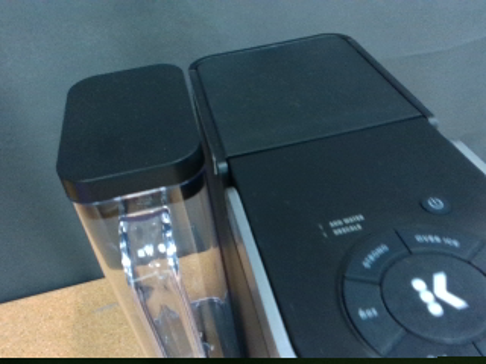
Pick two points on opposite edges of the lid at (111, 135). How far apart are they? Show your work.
Actual size ≈ 7.5 cm
Endpoints: (60, 147), (193, 117)
Apparent size = √((193 - 60)² + (147 - 117)²) = 136 px
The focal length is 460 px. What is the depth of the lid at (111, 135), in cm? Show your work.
Depth = focal length × actual size / apparent size = 460 × 7.5 / 136 = 25.4 cm
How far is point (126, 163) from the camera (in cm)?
24.2
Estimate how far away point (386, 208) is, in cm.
19.8
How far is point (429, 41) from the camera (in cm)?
54.3
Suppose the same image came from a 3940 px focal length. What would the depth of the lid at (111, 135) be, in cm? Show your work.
Depth = focal length × actual size / apparent size = 3940 × 7.5 / 136 = 217.3 cm
